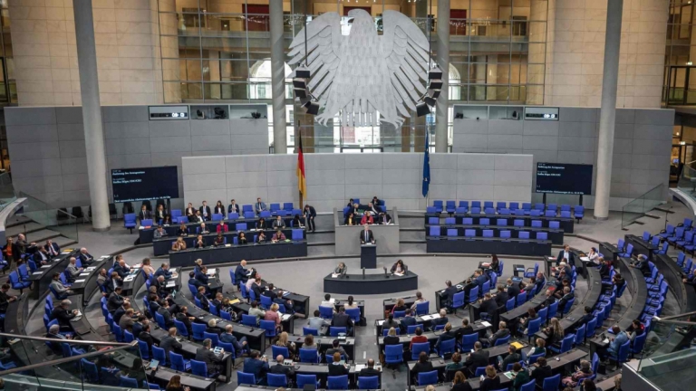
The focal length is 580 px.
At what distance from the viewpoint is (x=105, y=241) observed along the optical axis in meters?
21.7

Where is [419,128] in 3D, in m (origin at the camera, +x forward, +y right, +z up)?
(27.70, 3.37, 3.16)

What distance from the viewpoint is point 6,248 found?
17.9 m

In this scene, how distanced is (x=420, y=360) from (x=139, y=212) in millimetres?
17788

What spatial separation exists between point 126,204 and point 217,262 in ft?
21.6

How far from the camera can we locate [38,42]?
24.5 m

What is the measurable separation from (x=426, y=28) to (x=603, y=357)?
715 inches

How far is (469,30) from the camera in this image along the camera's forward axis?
90.5 ft

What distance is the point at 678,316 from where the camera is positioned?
751 cm

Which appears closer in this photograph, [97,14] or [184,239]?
[184,239]

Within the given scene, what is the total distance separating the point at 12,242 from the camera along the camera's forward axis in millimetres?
18062

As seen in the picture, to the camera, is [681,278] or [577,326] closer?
[577,326]

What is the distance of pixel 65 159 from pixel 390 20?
14667 millimetres

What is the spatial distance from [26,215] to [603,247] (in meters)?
19.8

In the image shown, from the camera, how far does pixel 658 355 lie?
23.9 ft

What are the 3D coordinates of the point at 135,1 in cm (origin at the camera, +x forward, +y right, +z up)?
(2533, -920, 842)

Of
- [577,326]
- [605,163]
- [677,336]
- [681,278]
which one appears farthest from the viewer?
[605,163]

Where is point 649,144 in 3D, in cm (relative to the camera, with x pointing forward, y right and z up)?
(2530, 1304, 222)

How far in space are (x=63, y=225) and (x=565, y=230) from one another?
62.0 ft

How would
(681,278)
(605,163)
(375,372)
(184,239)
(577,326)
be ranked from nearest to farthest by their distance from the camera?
(375,372)
(577,326)
(681,278)
(184,239)
(605,163)

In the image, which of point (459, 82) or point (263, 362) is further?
point (459, 82)

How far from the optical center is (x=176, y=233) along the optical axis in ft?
69.7

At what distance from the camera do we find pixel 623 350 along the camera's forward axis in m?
11.7
